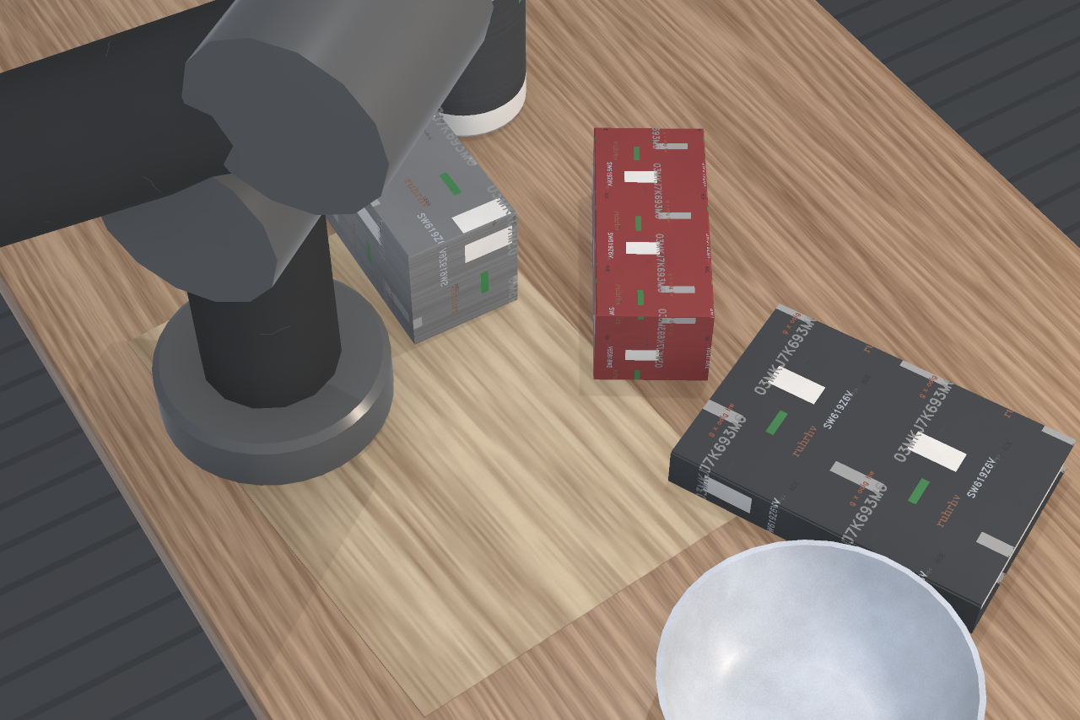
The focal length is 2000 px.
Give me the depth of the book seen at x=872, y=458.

~101.6 centimetres

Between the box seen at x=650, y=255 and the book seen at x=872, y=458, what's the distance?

~15.9 centimetres

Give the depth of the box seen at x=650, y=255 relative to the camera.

~106.2 centimetres

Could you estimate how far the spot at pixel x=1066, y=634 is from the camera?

~98.2 centimetres

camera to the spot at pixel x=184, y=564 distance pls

~100.6 centimetres

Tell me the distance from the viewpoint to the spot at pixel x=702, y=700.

~94.2 centimetres

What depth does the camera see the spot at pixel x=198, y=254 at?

~91.0 centimetres

